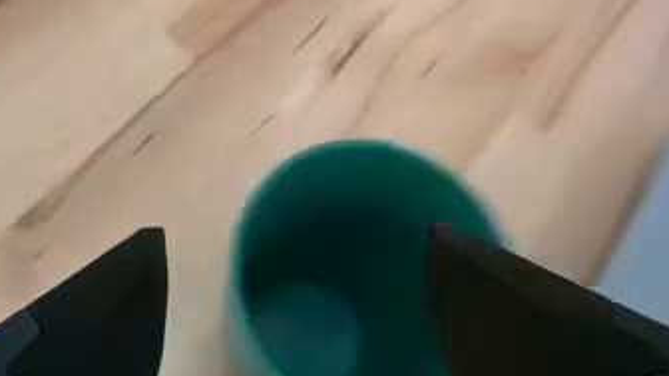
Find the depth of the spot at x=456, y=263.
(a) 28 millimetres
(b) 97 millimetres
(c) 52 millimetres
(d) 180 millimetres
b

Find the depth of the cup at x=359, y=285.
(a) 64 millimetres
(b) 131 millimetres
(c) 266 millimetres
c

Find the depth of the spot at x=490, y=281.
(a) 26 millimetres
(b) 88 millimetres
(c) 14 millimetres
(d) 48 millimetres
b

Find the depth of the spot at x=124, y=191.
(a) 577 millimetres
(b) 273 millimetres
b

Find the depth of the spot at x=287, y=361.
(a) 65 millimetres
(b) 32 millimetres
(c) 262 millimetres
(d) 130 millimetres
c

